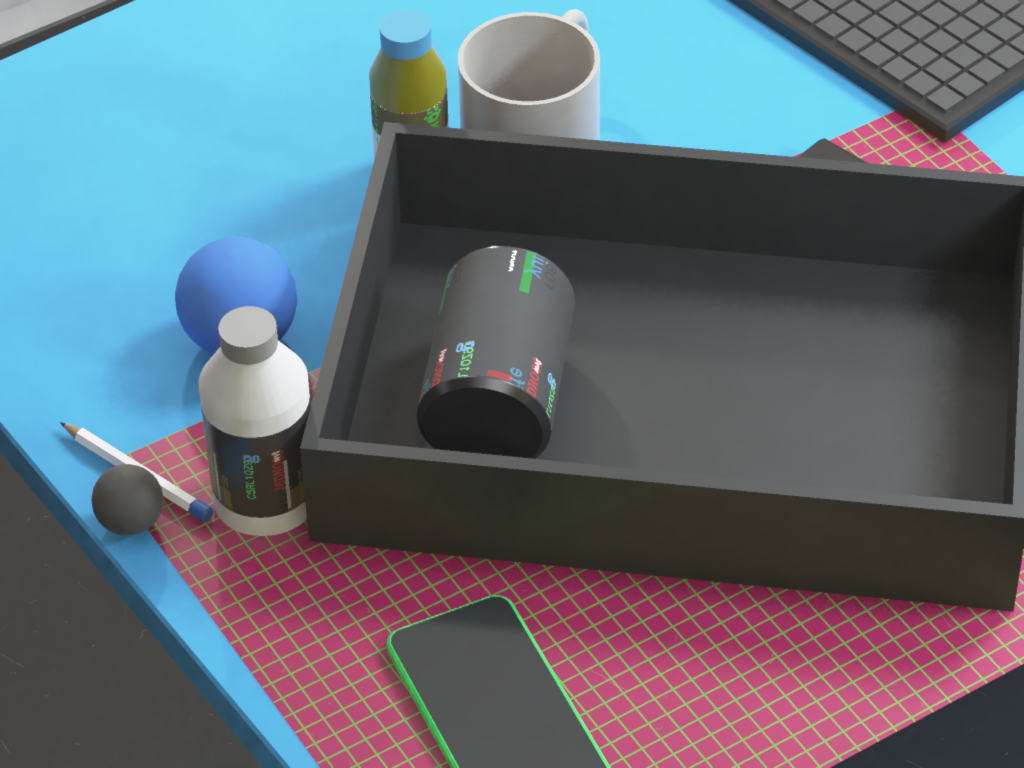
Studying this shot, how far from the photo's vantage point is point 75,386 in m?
1.769

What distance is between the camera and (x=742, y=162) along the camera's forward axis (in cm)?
178.0

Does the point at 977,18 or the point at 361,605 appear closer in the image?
the point at 361,605

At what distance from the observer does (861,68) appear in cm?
192.8

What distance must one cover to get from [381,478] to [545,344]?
0.127 metres

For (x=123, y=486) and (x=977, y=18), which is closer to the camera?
(x=123, y=486)

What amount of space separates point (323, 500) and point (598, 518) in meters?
0.148

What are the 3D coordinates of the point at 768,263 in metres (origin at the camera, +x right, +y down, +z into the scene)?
(0.151, -0.071, 1.825)

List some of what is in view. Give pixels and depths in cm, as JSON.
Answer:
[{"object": "ball", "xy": [233, 286], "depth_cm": 173.3}, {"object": "can", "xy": [497, 354], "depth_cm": 167.4}]

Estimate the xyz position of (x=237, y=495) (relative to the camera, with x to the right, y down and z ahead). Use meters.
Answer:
(-0.148, 0.060, 1.668)

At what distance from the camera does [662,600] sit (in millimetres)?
1653

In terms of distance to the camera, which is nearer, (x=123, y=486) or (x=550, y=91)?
(x=123, y=486)

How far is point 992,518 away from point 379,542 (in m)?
0.330

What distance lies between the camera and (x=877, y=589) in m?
1.646

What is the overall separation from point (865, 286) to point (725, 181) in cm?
10.4

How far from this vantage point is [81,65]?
1.963 metres

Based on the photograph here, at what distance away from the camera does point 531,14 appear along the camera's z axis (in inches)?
73.25

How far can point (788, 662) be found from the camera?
162.2 centimetres
